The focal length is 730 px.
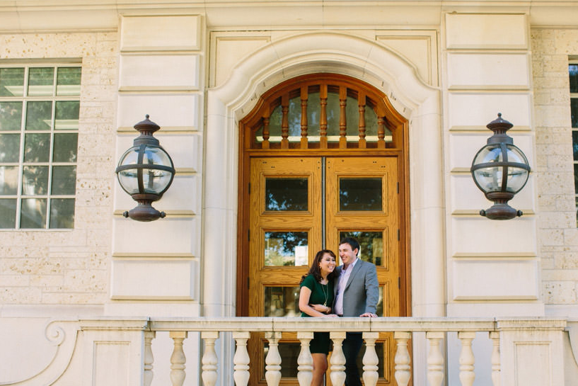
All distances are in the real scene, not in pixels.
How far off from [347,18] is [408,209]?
7.50ft

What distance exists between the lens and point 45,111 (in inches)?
342

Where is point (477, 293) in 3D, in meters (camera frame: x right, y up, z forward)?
(1.96, -1.05, 7.53)

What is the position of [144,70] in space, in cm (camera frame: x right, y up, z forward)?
(-161, 136, 813)

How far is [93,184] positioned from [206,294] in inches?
73.7

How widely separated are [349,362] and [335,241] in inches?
76.9

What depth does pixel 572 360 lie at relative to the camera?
5.93 metres

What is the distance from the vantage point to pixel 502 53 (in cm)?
803

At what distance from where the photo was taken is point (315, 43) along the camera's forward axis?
829cm

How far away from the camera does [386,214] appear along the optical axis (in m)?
8.33

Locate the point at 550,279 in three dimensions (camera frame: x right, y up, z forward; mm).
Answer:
(2851, -943, 7868)

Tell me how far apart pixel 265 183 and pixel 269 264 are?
0.94m

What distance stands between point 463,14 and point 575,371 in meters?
4.13

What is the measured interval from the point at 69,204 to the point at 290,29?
128 inches

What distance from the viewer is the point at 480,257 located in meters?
7.61

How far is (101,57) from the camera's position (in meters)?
8.57

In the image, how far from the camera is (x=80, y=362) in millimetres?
6018

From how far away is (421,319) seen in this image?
6013 millimetres
